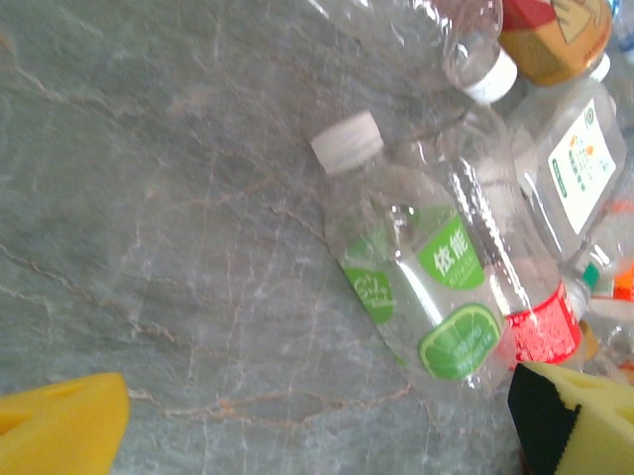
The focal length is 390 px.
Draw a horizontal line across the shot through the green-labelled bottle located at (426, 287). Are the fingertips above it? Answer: No.
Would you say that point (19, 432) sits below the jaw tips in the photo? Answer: Yes.
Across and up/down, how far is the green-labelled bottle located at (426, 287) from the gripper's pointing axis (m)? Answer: 0.051m right / 0.028m down.
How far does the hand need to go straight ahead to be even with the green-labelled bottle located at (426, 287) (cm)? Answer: 8.5cm.
